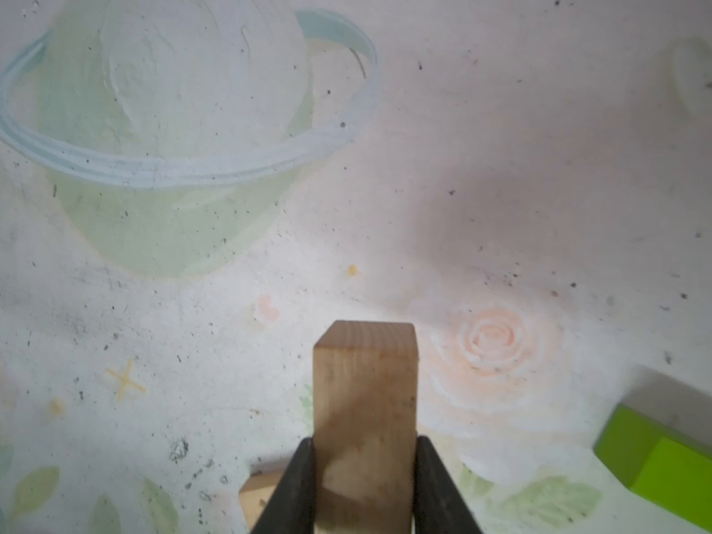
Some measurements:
Q: The point at column 132, row 308 and the point at column 430, row 187: which one is nearer to the camera?
A: point at column 430, row 187
Q: What's the distance from my viewpoint to the point at column 622, row 348 (centimeters)? A rough figure will do. Leave out the unit.
A: 15
Q: What depth would a depth sensor at the camera report for the point at column 235, row 182 (centimeters)? A rough figure will do. Leave out the unit.
A: 19
Q: How far does the point at column 132, row 308 sit from the point at column 430, row 187 (centimeters)? A rough figure will do. Leave out the unit.
A: 21
Q: I'd like the distance from the camera to the point at column 574, row 329. I need it in centimeters. A rough figure will do. Leave out the unit.
A: 16
Q: Can you estimate how far the point at column 574, row 329 is from the point at column 330, row 76 (centimeters)? A rough figure will do. Leave out the unit.
A: 19
Q: Distance of the point at column 496, row 269 from the lens (centimeters)? A rough figure will do. Leave out the unit.
A: 16
